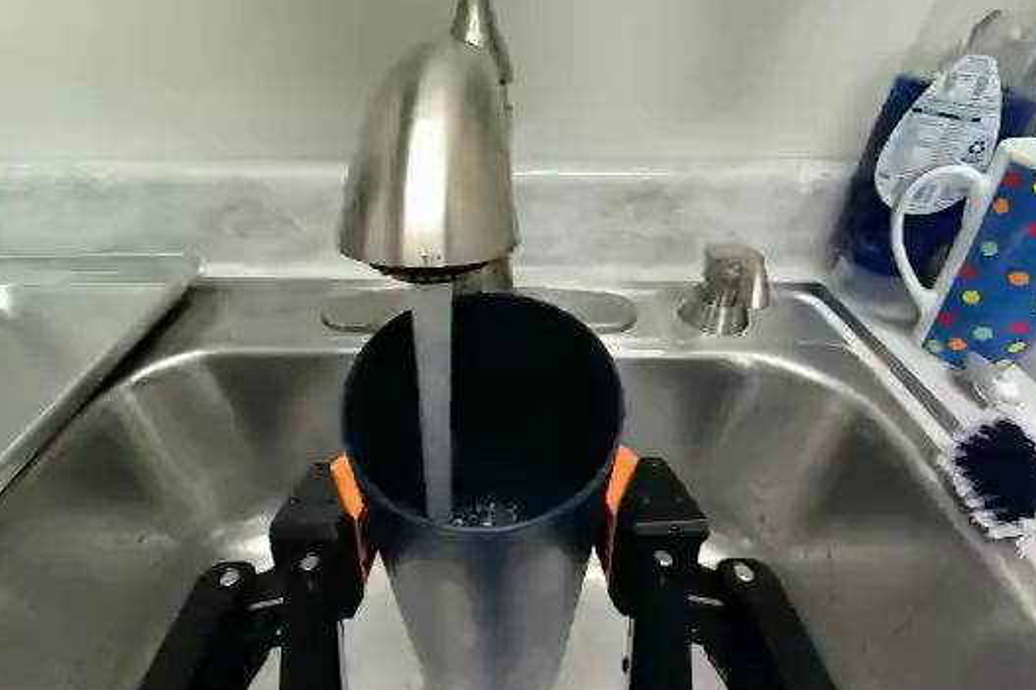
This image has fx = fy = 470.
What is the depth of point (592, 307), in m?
0.401
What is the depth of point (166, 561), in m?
0.374
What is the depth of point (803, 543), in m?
0.350
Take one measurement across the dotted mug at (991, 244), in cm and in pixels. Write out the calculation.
Real size ≈ 13.3 cm
Edge pixels: (991, 162), (991, 360)
Size in pixels = 360 - 162 = 198 px
